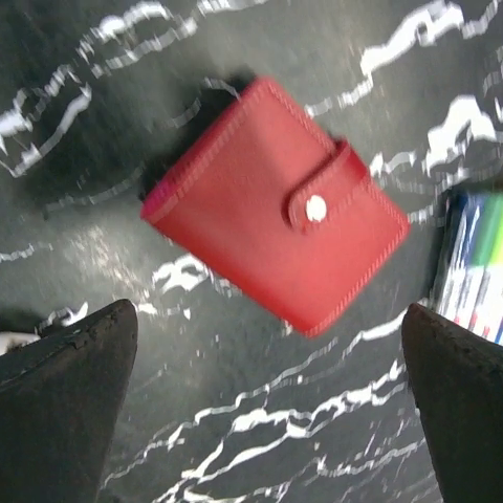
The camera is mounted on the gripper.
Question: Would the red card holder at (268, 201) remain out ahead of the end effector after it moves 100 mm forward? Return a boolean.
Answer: false

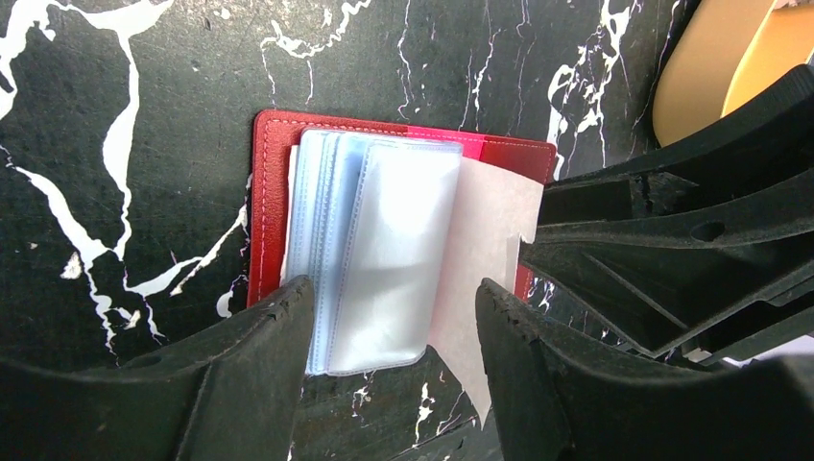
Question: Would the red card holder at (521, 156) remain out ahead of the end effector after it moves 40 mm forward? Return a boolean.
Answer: true

